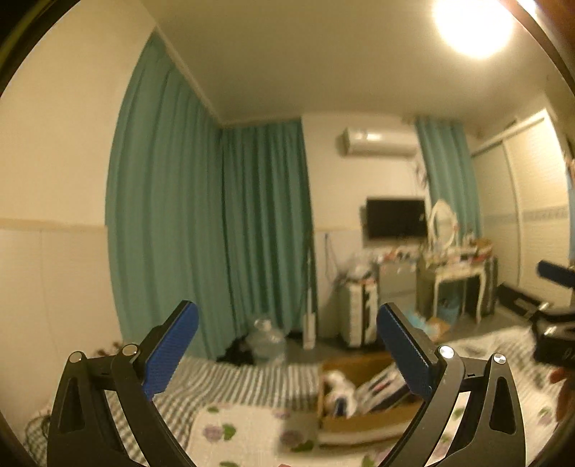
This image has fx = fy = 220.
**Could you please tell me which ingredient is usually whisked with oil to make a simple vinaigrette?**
Vinegar.

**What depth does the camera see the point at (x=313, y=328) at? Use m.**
Around 2.07 metres.

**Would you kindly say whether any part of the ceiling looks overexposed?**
Yes, around the bright ceiling light.

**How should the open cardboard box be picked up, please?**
Support it from underneath with the opening kept upright so that nothing falls out.

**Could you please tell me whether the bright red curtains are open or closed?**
The curtains are teal, not red.

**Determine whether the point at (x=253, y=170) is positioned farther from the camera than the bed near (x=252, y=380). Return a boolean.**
true

